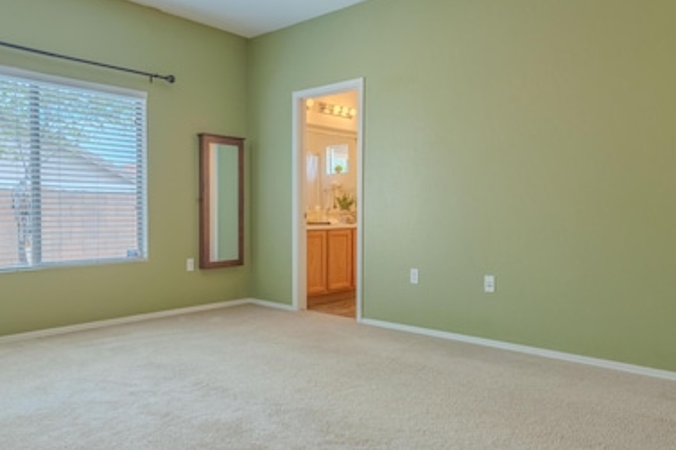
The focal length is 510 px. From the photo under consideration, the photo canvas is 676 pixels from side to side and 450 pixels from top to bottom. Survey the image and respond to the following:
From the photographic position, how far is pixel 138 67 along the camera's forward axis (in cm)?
453

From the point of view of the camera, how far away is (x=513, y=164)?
384 centimetres

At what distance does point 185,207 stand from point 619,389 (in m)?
3.85

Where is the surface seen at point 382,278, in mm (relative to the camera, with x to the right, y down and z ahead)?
(385, 483, 4560)

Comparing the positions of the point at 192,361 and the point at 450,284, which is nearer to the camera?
the point at 192,361

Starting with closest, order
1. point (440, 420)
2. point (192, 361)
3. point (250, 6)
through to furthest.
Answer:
point (440, 420), point (192, 361), point (250, 6)

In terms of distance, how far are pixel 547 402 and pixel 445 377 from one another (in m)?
0.59

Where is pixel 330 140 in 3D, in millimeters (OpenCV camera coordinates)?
(-121, -1153, 6973)

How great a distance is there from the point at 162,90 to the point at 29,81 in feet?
3.88

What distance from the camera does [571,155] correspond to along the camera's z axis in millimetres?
3589

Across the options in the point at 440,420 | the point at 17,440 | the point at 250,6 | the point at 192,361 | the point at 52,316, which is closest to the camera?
the point at 17,440

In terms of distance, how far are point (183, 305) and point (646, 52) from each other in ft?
14.0

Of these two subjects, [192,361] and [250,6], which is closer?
[192,361]

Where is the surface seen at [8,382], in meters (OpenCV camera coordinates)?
(-1.93, 0.92, 2.81)

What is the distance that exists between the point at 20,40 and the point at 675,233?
15.6 feet

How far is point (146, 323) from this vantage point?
14.4ft

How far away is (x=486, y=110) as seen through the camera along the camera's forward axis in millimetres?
3953

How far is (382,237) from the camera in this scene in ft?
14.9

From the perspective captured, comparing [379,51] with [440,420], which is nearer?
[440,420]

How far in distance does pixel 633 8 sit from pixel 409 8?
166cm

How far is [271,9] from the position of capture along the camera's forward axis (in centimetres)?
477

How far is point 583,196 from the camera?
11.6 feet

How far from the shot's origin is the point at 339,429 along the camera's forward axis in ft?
7.72
